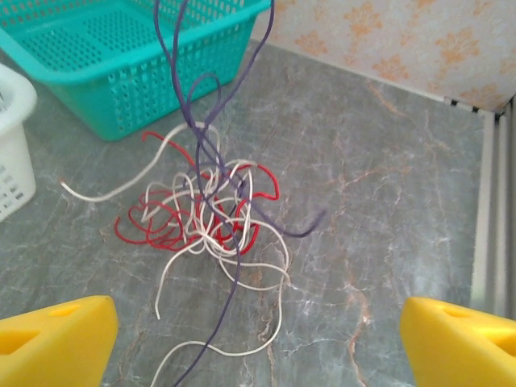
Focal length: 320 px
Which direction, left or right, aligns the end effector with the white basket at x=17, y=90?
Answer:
left
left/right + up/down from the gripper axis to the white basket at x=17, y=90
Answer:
left 0.170 metres / up 0.041 metres
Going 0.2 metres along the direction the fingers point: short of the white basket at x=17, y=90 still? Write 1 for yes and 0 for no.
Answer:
0
